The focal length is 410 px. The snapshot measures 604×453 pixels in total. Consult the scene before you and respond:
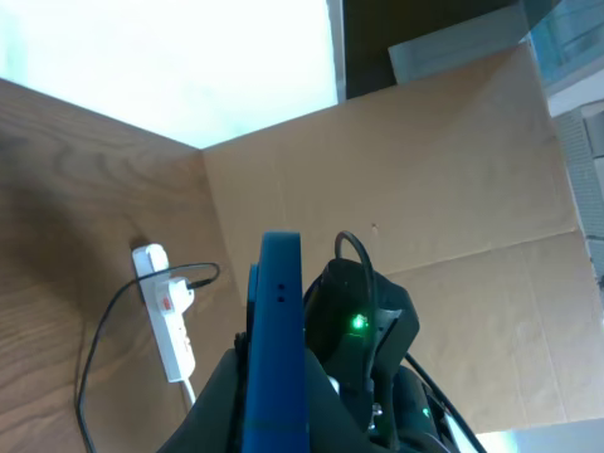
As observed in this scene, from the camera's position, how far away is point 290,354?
0.076 m

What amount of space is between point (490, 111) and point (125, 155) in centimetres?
73.2

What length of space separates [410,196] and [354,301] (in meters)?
0.709

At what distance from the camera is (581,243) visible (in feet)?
2.869

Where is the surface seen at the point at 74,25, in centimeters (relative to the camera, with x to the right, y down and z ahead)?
(-21.3, -18.9, 36.6)

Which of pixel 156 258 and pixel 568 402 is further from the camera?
pixel 568 402

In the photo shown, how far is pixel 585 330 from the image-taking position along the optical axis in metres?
0.886

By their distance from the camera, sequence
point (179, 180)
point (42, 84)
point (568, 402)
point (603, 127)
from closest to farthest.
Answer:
point (42, 84), point (179, 180), point (568, 402), point (603, 127)

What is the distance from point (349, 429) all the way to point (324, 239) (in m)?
0.907

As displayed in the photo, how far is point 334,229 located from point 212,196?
0.312 metres

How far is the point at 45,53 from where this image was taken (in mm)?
395

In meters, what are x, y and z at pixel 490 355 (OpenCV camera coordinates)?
(0.408, 0.282, 0.918)

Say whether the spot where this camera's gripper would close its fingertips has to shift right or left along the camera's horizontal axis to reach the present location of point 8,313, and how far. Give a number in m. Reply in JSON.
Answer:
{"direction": "left", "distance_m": 0.259}

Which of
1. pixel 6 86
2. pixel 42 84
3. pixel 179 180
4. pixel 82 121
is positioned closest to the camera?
pixel 6 86

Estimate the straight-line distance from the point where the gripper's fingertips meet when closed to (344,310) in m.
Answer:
0.165

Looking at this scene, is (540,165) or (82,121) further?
(540,165)

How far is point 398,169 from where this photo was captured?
36.44 inches

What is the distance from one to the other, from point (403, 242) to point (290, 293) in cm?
87.7

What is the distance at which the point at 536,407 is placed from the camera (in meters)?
0.910

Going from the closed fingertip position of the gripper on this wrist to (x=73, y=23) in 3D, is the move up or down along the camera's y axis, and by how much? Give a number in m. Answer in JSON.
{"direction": "up", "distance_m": 0.222}

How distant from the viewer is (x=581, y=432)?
119.78 inches

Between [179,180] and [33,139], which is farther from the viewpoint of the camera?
[179,180]

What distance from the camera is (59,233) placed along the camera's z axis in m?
0.442

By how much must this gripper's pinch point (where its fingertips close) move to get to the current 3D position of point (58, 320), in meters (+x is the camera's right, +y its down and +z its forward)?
(-0.247, 0.064, 0.312)

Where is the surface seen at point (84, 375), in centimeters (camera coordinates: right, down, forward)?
(-23.6, 16.2, 42.4)

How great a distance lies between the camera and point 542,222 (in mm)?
883

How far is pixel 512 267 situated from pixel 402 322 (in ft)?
2.415
